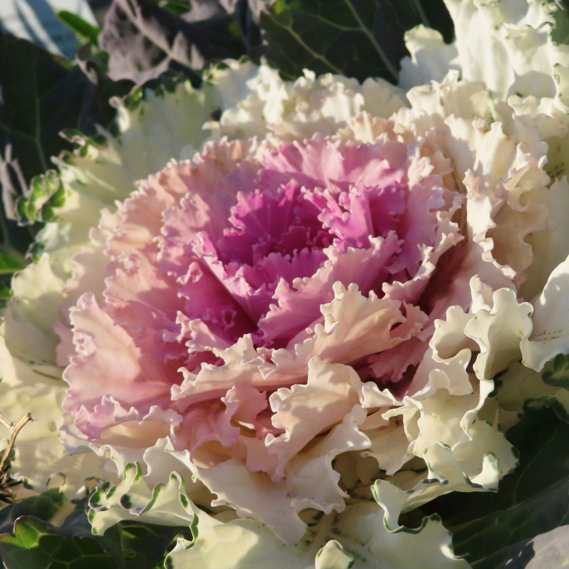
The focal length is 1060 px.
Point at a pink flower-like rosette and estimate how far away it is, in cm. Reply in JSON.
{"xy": [276, 317], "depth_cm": 30.8}
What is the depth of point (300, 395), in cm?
29.9
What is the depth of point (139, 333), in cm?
32.8
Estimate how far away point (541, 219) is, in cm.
31.2
